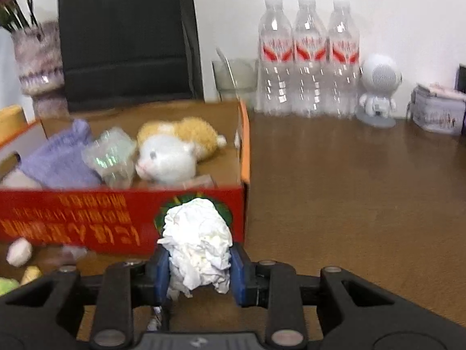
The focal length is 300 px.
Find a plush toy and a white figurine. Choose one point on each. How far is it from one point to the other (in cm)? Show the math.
Plush toy: pixel (195, 131), depth ≈ 37.0 cm
White figurine: pixel (380, 72), depth ≈ 44.8 cm
Gap in the image plane ≈ 35.4 cm
Depth gap = 44.8 − 37.0 = 7.8 cm
Distance = √(gap in the image plane² + depth gap²) = √(35.4² + 7.8²) = 36.2 cm
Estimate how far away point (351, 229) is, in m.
0.26
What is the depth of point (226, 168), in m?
0.38
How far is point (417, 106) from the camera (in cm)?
48.0
